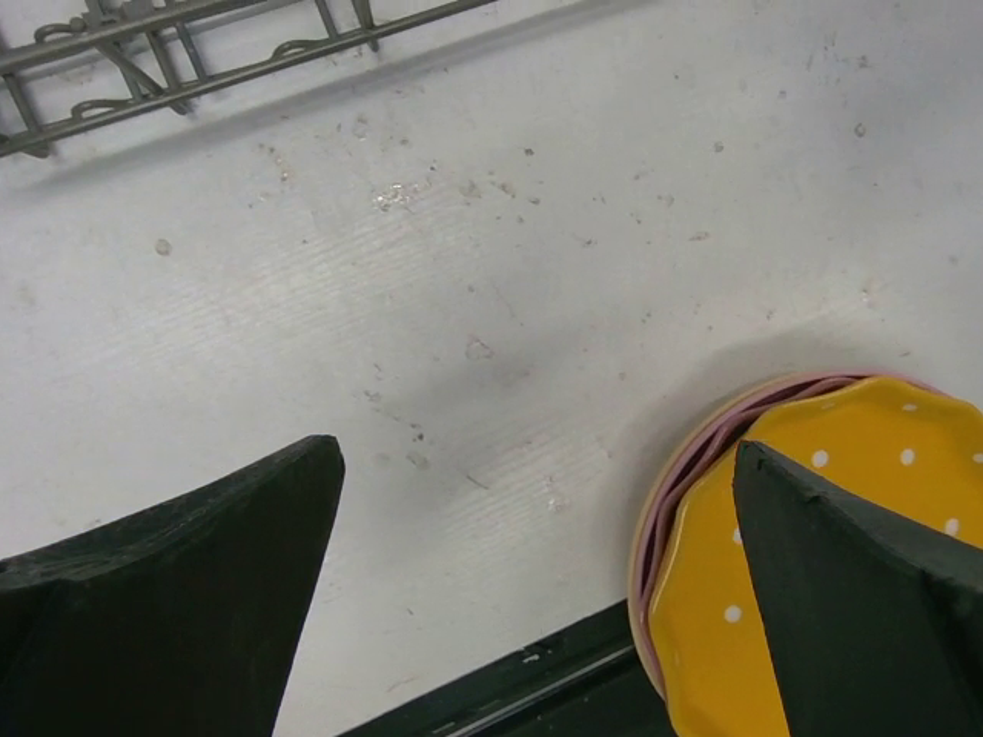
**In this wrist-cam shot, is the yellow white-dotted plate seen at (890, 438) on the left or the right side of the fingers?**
right

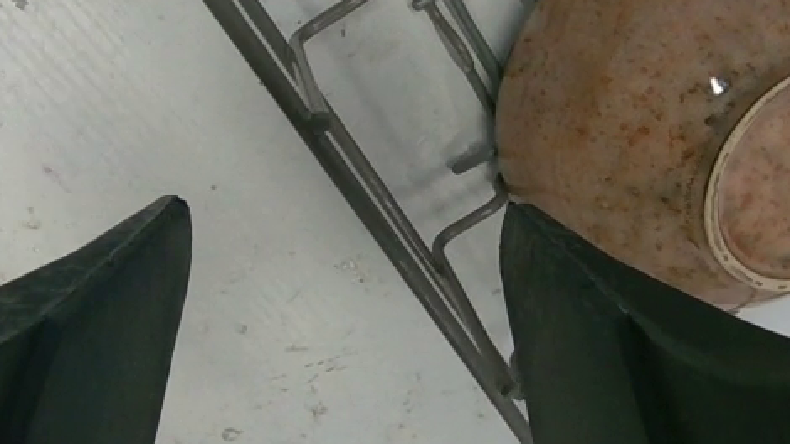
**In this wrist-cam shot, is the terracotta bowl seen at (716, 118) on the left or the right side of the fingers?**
right

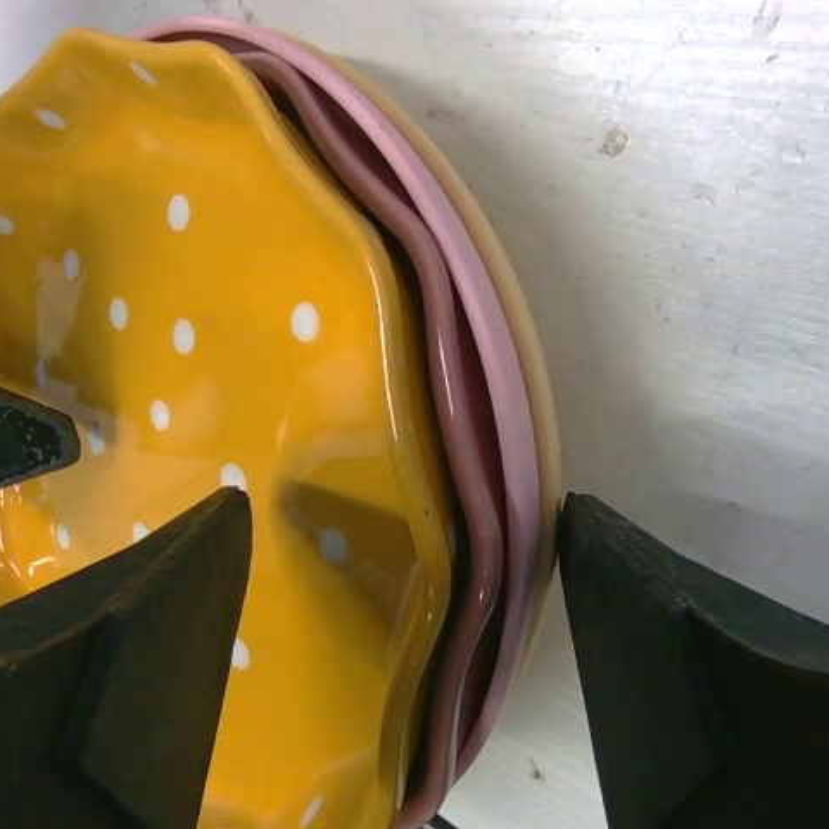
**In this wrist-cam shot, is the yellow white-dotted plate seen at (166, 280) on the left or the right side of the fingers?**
left

